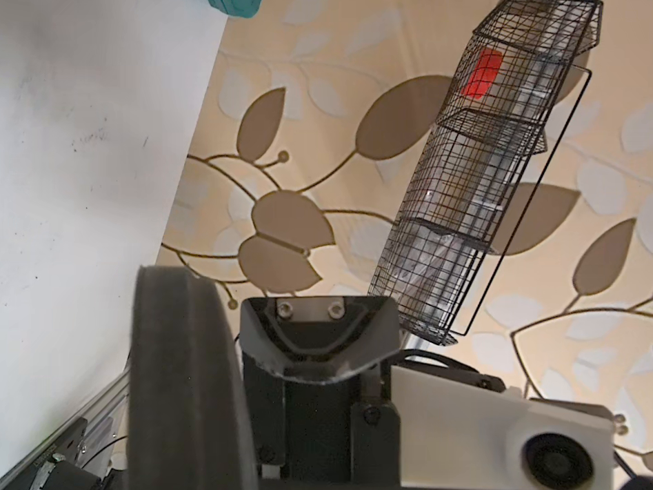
Give the depth of pixel x=500, y=70 relative to the camera. [centimeters] Answer in a sentence. Pixel x=500, y=70 lies at roughly 63.6 cm from the camera.
Which lies at the greater depth: pixel x=189, y=16 or pixel x=525, y=316? Answer in a sentence. Of the pair pixel x=189, y=16 and pixel x=525, y=316, the one farther out is pixel x=525, y=316.
From the viewpoint of this shot, is pixel x=385, y=175 under 180 cm away? Return a boolean. True
How far is pixel x=2, y=357 from where the picture was taken? [centimeters] Answer in a sentence. From the lens, pixel x=2, y=357 is about 29.7 cm away.
Is pixel x=340, y=59 out past 40 cm from the camera? Return a boolean. True
What's the camera's distance to pixel x=317, y=110? [centimeters] Answer in a sentence. The distance from the camera to pixel x=317, y=110 is 73.1 cm.
